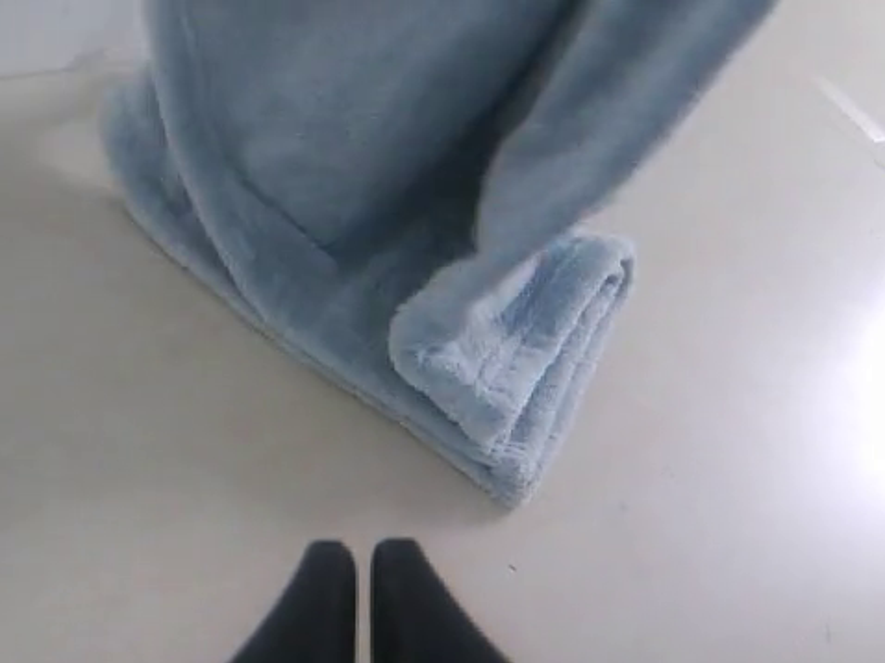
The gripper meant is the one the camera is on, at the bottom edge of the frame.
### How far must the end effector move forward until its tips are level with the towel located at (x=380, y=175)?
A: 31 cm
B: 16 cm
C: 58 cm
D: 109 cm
A

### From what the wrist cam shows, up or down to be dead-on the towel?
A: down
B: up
B

